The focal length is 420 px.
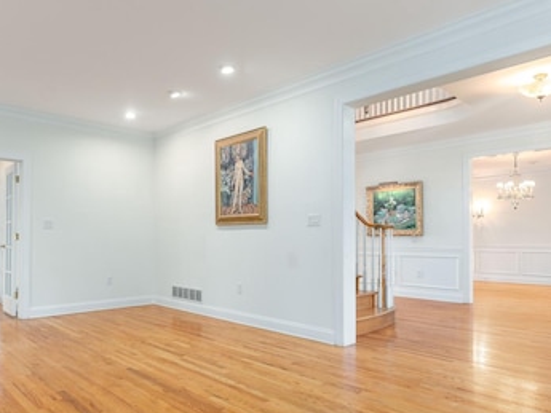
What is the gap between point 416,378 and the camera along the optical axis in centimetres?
312

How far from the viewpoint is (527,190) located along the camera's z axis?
9.00 meters

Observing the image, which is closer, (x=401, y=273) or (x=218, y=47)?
(x=218, y=47)

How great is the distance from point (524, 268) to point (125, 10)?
9.90 metres

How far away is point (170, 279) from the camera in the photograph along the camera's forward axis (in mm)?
6250

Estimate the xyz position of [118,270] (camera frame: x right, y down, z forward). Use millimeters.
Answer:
(-2345, 966, 6151)

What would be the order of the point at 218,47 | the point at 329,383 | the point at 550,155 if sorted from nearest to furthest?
1. the point at 329,383
2. the point at 218,47
3. the point at 550,155

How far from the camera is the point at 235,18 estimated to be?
3271 mm

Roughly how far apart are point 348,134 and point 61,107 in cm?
362

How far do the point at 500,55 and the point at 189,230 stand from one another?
420 cm

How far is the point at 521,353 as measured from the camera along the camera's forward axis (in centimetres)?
387

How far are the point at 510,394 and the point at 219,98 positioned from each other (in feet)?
13.3

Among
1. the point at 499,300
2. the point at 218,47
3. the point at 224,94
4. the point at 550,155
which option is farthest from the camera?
the point at 550,155

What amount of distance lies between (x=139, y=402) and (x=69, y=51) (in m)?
3.02

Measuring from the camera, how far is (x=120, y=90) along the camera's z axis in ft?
15.5

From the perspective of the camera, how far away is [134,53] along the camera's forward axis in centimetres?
382

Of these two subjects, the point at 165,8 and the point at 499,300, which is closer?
the point at 165,8

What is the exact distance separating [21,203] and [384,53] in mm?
4607

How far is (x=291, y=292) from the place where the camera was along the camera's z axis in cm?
455

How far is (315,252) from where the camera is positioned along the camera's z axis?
437cm

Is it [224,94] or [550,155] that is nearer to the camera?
[224,94]

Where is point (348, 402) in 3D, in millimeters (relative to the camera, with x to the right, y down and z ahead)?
(458, 1248, 2626)

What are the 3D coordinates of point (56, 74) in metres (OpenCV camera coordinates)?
(-2.20, -1.32, 4.24)
